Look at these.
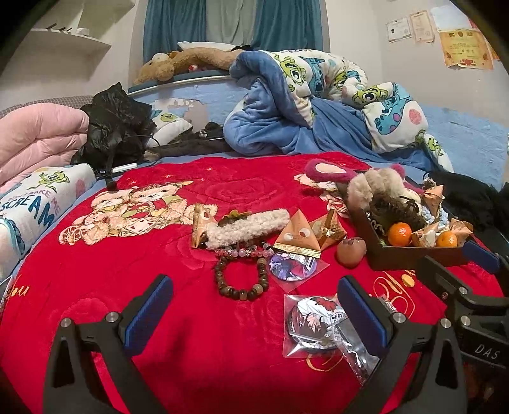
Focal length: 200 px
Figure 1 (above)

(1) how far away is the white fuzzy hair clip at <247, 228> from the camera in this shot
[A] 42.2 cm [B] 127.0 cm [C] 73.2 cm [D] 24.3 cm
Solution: [D] 24.3 cm
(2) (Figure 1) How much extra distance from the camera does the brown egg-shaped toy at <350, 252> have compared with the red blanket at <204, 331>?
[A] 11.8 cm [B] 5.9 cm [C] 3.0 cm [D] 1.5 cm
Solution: [B] 5.9 cm
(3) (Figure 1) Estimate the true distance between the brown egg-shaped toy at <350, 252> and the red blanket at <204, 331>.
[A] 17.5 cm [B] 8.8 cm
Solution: [A] 17.5 cm
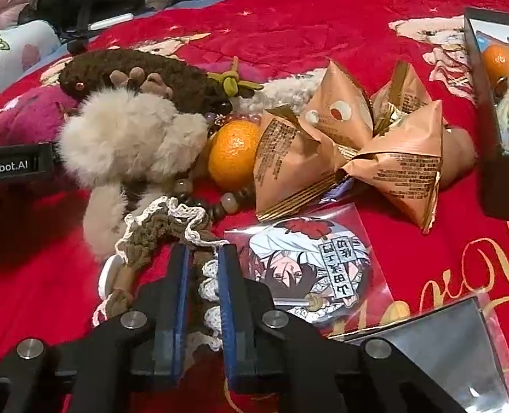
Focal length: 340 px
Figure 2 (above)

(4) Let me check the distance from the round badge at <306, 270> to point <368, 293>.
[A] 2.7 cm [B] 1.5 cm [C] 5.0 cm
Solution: [A] 2.7 cm
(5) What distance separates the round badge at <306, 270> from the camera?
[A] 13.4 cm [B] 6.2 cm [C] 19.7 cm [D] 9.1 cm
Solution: [A] 13.4 cm
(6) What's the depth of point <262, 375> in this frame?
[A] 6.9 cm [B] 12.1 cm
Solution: [A] 6.9 cm
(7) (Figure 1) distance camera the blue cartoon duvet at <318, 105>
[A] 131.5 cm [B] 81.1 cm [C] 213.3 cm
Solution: [B] 81.1 cm
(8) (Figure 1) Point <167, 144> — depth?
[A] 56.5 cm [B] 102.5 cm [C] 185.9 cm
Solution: [B] 102.5 cm
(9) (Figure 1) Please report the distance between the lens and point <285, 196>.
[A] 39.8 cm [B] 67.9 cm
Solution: [A] 39.8 cm
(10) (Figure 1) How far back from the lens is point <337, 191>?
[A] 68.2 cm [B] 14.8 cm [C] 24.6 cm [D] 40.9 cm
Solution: [D] 40.9 cm
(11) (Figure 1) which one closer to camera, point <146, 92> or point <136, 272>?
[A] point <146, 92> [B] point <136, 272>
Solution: [B] point <136, 272>
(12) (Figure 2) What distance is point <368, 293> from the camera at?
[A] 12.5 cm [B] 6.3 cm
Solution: [A] 12.5 cm
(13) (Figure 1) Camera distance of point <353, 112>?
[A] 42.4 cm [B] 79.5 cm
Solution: [B] 79.5 cm
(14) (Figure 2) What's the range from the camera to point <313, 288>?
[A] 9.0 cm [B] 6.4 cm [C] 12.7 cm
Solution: [C] 12.7 cm
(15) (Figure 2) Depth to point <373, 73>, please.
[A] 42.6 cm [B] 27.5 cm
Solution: [B] 27.5 cm
